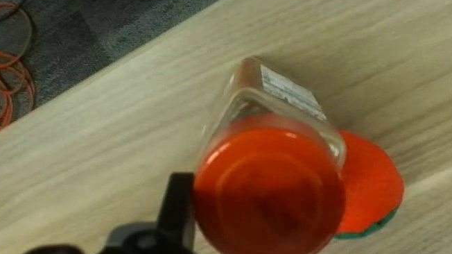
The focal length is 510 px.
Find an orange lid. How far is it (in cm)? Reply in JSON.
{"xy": [270, 191], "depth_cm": 14.3}
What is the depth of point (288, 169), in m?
0.141
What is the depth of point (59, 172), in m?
0.260
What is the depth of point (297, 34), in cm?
23.5
